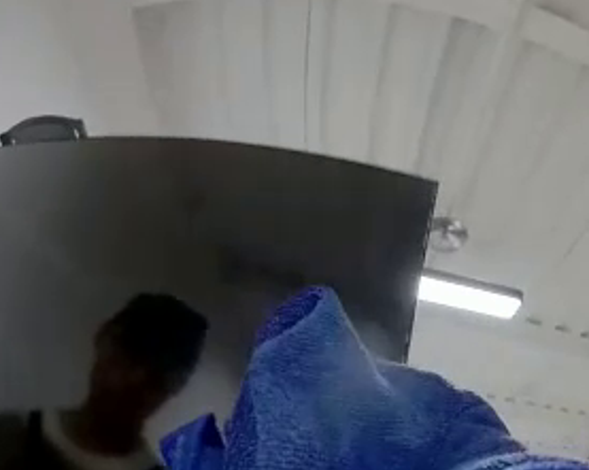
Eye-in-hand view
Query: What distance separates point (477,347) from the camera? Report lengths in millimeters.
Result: Roughly 2211 mm from the viewpoint.
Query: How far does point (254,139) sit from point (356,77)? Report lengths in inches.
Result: It's about 24.6 in.
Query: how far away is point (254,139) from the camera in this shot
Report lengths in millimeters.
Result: I'd say 1813 mm.
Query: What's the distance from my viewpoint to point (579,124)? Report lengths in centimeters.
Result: Around 101.3 cm.
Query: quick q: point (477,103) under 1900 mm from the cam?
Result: yes
